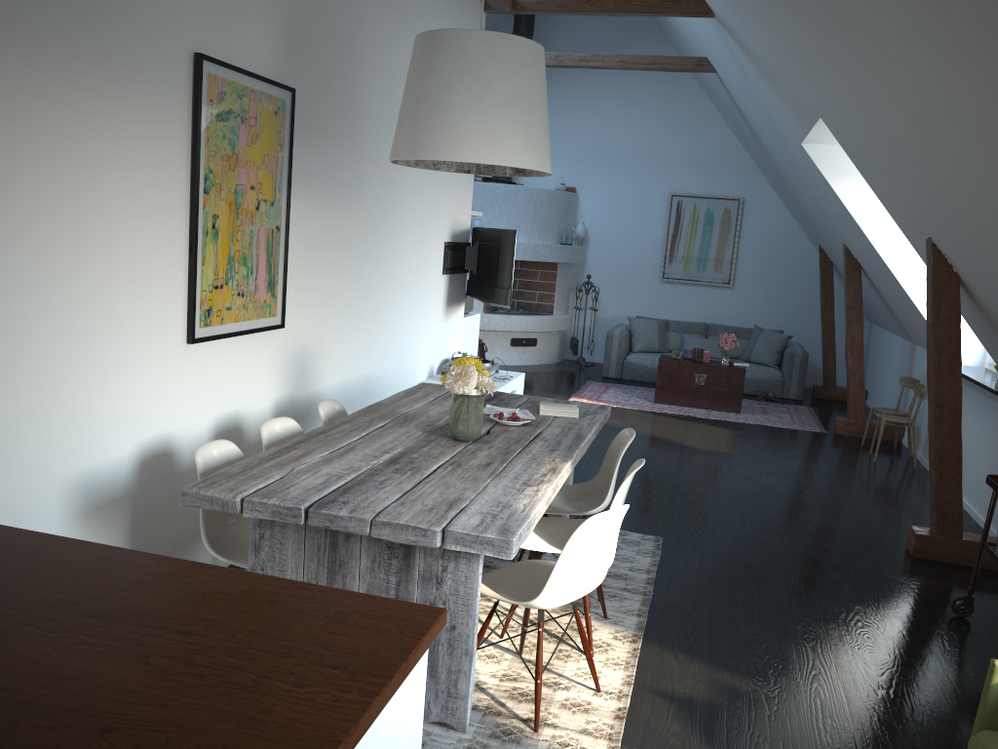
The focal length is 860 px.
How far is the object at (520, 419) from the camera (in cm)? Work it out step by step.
Endpoints: (505, 419), (539, 419)
Actual size ≈ 16.4 cm
Size in pixels = 539 - 505 = 34 px
Depth = focal length × actual size / size in pixels = 860 × 16.4 / 34 = 414.8 cm
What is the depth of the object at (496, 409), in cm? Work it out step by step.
Endpoints: (484, 407), (514, 411)
Actual size ≈ 15.3 cm
Size in pixels = √((514 - 484)² + (411 - 407)²) = 30 px
Depth = focal length × actual size / size in pixels = 860 × 15.3 / 30 = 438.6 cm
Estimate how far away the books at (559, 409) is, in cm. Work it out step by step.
Endpoints: (539, 408), (579, 411)
Actual size ≈ 21.2 cm
Size in pixels = √((579 - 539)² + (411 - 408)²) = 40 px
Depth = focal length × actual size / size in pixels = 860 × 21.2 / 40 = 455.8 cm
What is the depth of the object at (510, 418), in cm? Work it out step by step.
Endpoints: (492, 419), (533, 416)
Actual size ≈ 20.1 cm
Size in pixels = √((533 - 492)² + (419 - 416)²) = 41 px
Depth = focal length × actual size / size in pixels = 860 × 20.1 / 41 = 421.6 cm
